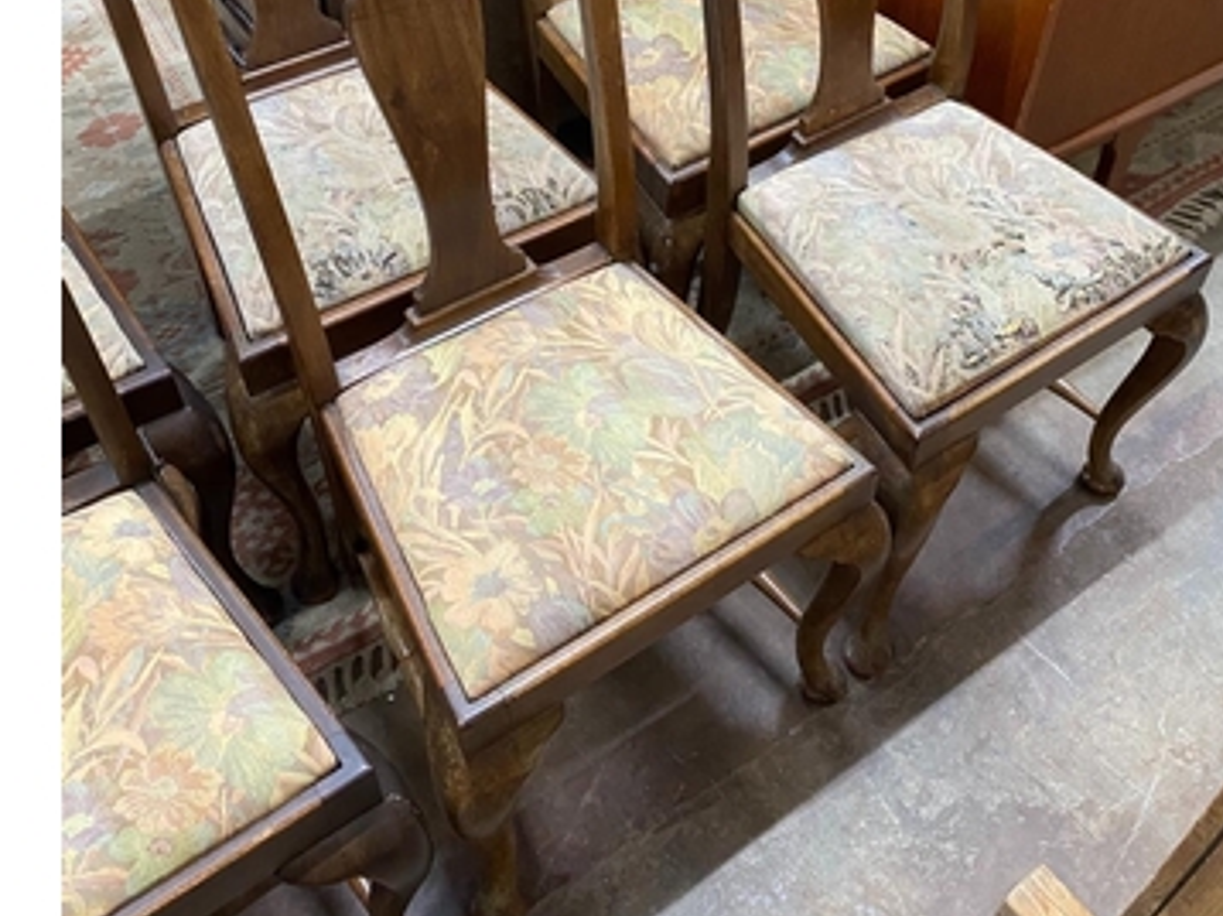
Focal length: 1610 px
### Which sits closer to the camera, the surface at (186, 794) or the surface at (746, 497), in this frame?
A: the surface at (746, 497) B: the surface at (186, 794)
B

### Tell me the depth offset from the surface at (408, 856) to the surface at (1125, 264).
A: 0.30 m B: 0.65 m C: 1.38 m
A

### Depth to the floral upholstered seat at (575, 466), please.
A: 1.35 m B: 0.84 m
A

